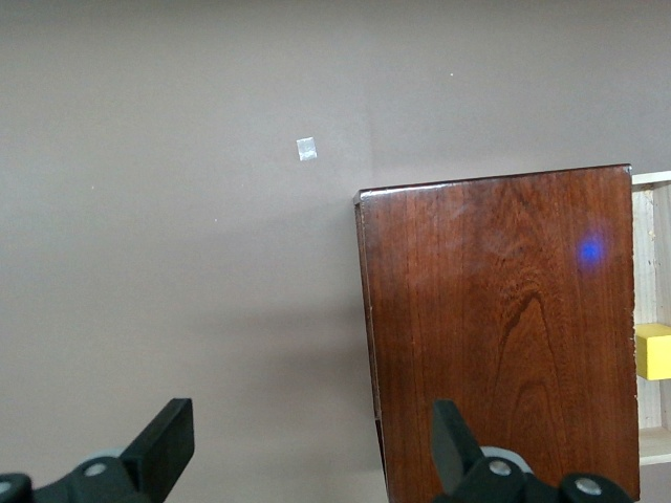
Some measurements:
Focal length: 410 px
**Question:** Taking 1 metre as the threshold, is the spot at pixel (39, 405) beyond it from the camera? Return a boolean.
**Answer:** false

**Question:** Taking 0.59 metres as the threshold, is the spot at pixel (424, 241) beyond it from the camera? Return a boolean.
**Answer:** false

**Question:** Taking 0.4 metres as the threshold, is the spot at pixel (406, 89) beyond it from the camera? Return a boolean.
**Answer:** true

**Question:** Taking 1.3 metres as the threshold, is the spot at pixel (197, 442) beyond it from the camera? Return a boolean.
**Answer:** false

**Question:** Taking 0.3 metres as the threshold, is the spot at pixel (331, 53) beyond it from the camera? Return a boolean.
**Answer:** true

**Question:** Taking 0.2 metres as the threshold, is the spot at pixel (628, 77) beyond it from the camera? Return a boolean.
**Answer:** true

